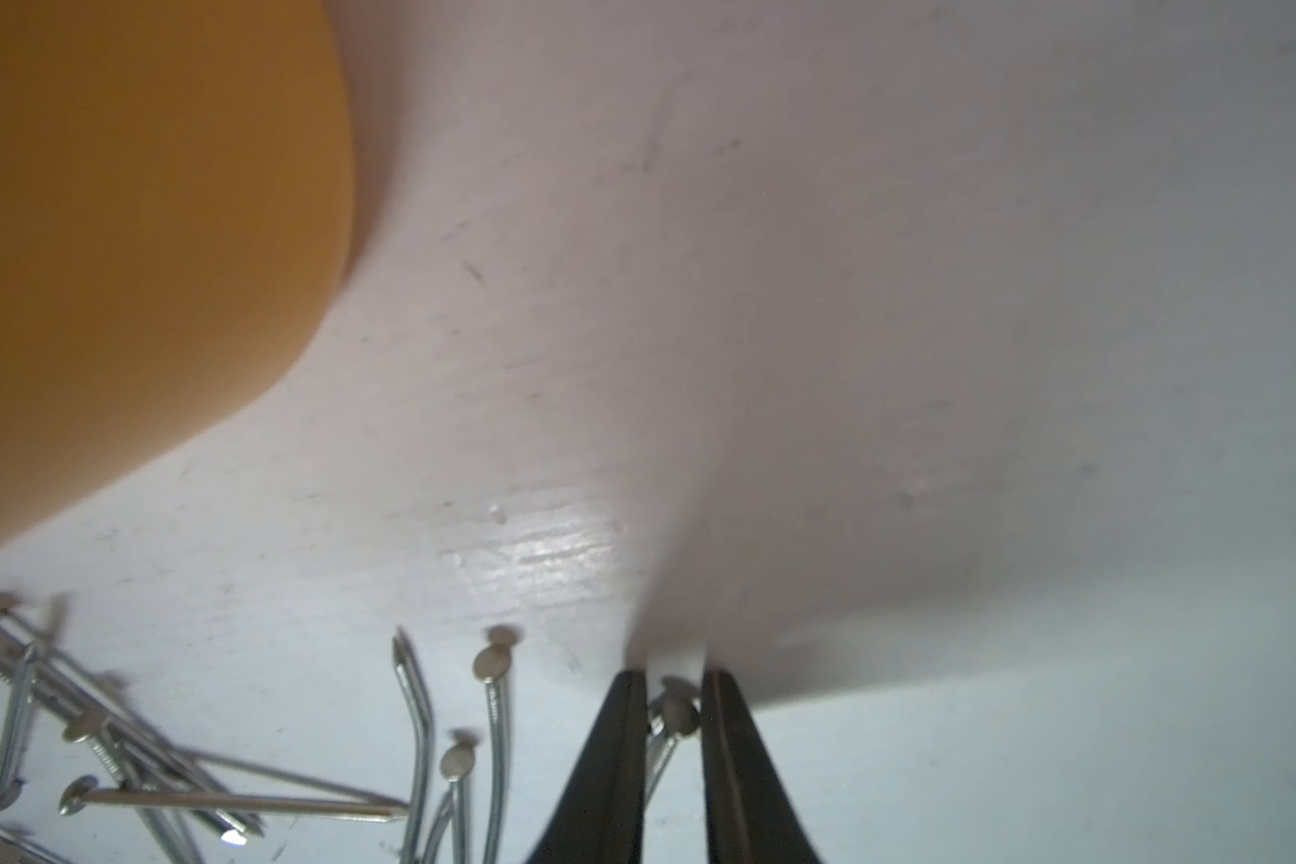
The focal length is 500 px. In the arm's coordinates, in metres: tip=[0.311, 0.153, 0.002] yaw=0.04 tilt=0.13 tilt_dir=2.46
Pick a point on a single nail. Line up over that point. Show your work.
Single nail: at (676, 717)
Going straight down, the gripper lands at: (675, 697)
Gap right in the image ≈ 0.000 m
Gap up in the image ≈ 0.003 m
Image right, in the arm's axes = (cos(yaw), sin(yaw)) = (cos(0.04), sin(0.04)) = (0.999, 0.040)
Image up, in the arm's axes = (-sin(yaw), cos(yaw)) = (-0.040, 0.999)
Move = gap right * image right + gap up * image up = 0.000 * (0.999, 0.040) + 0.003 * (-0.040, 0.999) = (0.000, 0.003) m
Goal = tip + move = (0.311, 0.153) + (0.000, 0.003) = (0.311, 0.156) m
Length of the move = sqrt(0.000^2 + 0.003^2) = 0.003 m
Lined up already (within 0.02 m)? 0.003 < 0.02, so yes
